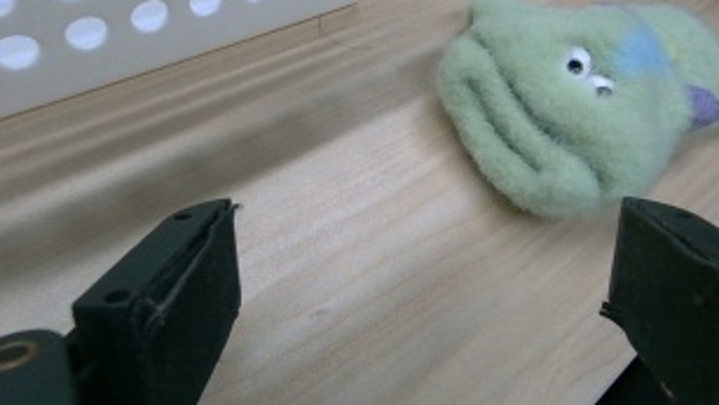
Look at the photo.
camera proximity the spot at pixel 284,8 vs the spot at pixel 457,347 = The spot at pixel 457,347
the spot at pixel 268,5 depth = 14.5 cm
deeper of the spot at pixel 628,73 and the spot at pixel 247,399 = The spot at pixel 628,73
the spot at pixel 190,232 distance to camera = 7.9 cm
